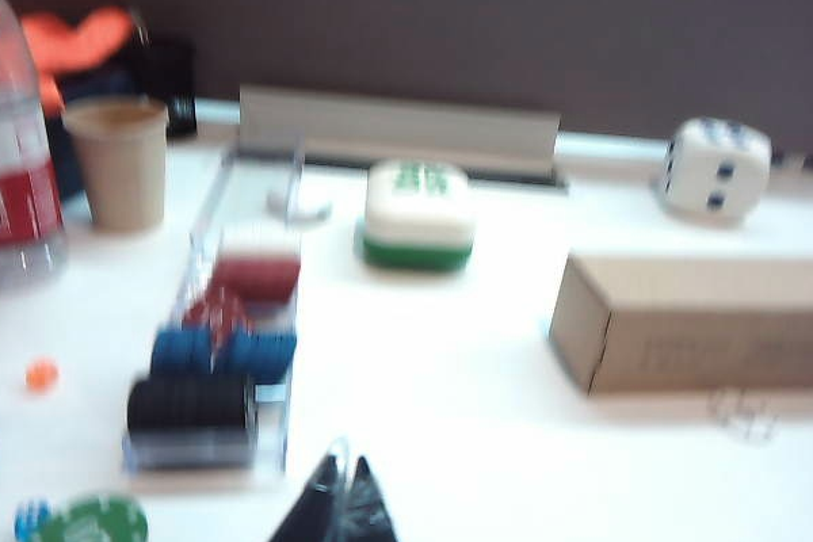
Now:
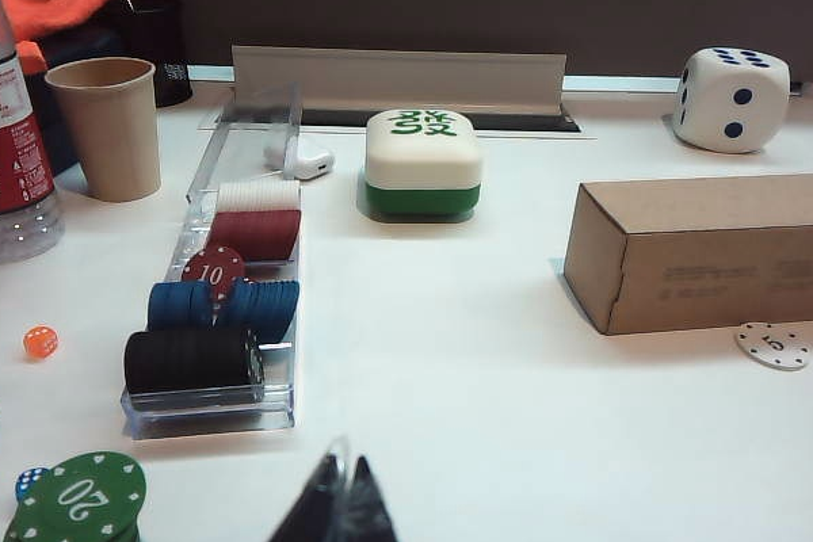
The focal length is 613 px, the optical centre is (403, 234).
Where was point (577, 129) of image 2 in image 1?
[568, 186]
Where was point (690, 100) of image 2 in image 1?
[675, 172]
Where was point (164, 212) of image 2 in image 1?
[167, 250]
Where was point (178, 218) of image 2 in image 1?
[180, 259]
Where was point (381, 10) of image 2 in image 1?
[386, 62]
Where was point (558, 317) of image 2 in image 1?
[543, 378]
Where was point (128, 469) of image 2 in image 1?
[130, 512]
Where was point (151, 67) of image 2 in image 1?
[165, 109]
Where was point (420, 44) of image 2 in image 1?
[422, 96]
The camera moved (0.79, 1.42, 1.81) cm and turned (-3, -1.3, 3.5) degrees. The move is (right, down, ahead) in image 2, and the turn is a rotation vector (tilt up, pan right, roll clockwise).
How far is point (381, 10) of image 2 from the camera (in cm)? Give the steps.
Same point in image 1: (386, 62)
Lens distortion: small
With the camera's turn undone = (386, 62) rotated by (3, 1.3, -3.5) degrees = (388, 28)
Parallax in y = 28 − 10 = 18 px
Pixels from centre = 28 − 234 = -206 px
Depth = (focal length × move down − pixels from centre × move ahead) ÷ parallax = (613 × 1.42 − (-206) × 1.81) ÷ 18 = (870.46 − (-372.86)) ÷ 18 = 1243.32 ÷ 18 = 69.1 cm
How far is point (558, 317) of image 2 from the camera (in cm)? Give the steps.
Same point in image 1: (543, 378)
Lens distortion: small
With the camera's turn undone = (543, 378) rotated by (3, 1.3, -3.5) degrees = (564, 336)
Parallax in y = 336 − 317 = 19 px
Pixels from centre = 336 − 234 = 102 px
Depth = (focal length × move down − pixels from centre × move ahead) ÷ parallax = (613 × 1.42 − 102 × 1.81) ÷ 19 = (870.46 − 184.62) ÷ 19 = 685.84 ÷ 19 = 36.1 cm
